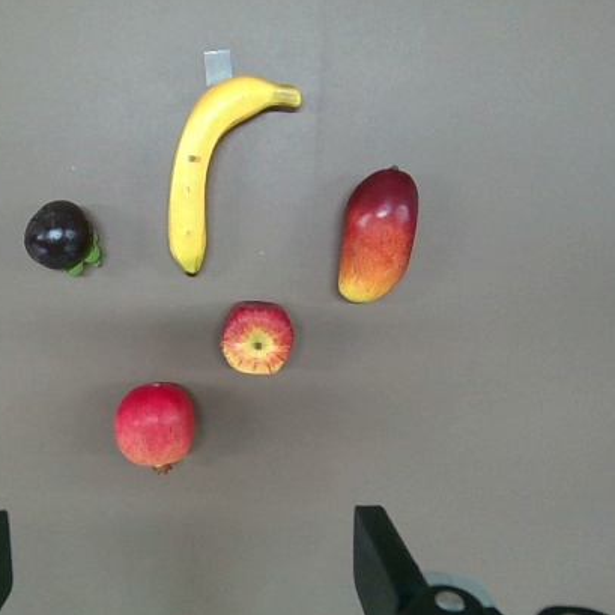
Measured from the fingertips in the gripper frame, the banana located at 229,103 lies 2 cm right, 20 cm up and 36 cm forward.
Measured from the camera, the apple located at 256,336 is 52 cm away.
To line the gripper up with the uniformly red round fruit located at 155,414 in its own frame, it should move 5 cm left and 7 cm down.
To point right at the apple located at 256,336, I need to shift 4 cm right and 0 cm up.
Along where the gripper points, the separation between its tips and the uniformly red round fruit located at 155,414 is 36 cm.
